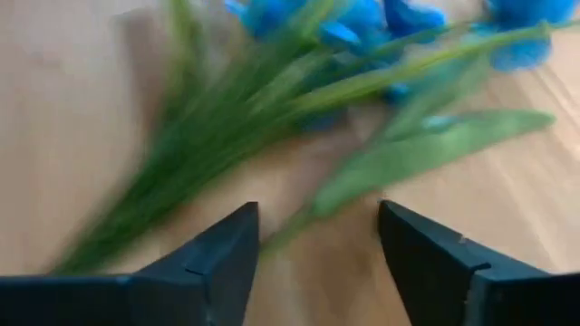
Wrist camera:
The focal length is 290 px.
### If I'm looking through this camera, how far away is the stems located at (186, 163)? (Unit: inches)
4.4

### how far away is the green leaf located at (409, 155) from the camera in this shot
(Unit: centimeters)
10.3

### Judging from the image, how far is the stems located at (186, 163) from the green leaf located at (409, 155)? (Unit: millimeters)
83

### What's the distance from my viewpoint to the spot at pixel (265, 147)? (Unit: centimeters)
11.6

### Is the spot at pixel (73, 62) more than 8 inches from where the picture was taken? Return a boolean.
False

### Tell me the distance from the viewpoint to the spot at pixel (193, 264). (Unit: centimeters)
6.1

